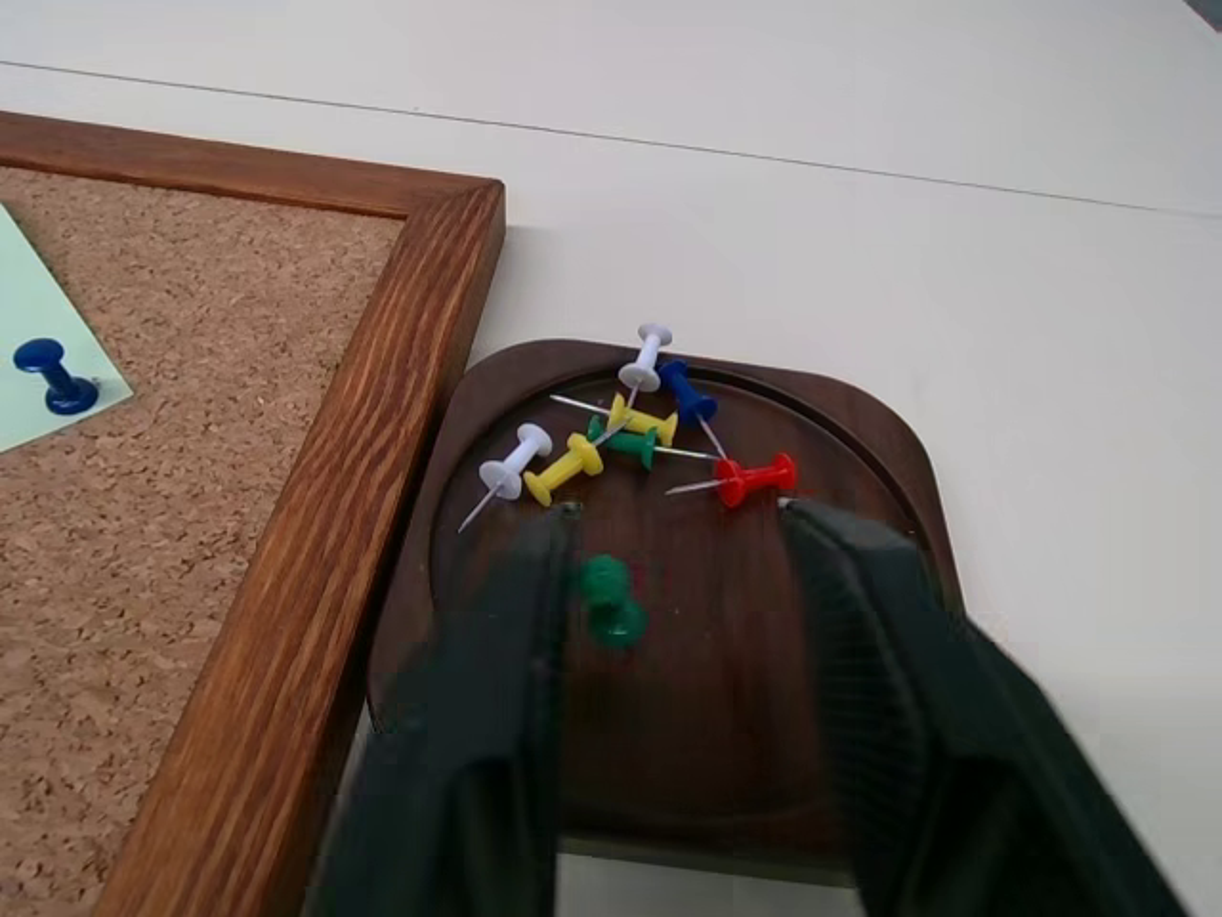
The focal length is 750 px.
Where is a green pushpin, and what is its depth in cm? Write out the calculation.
Pixel: (608, 597)
Endpoints: (591, 558), (627, 647)
Apparent span = √((627 - 591)² + (647 - 558)²) = 96 px
True span ≈ 1.5 cm
Distance = focal length × true span / apparent span = 750 × 1.5 / 96 = 11.7 cm
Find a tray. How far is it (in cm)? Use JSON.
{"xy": [869, 447], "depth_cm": 14.5}
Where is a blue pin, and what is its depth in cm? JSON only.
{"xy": [50, 371], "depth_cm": 12.6}
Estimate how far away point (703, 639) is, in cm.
12.0
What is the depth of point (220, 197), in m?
0.170
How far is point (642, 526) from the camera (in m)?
0.133
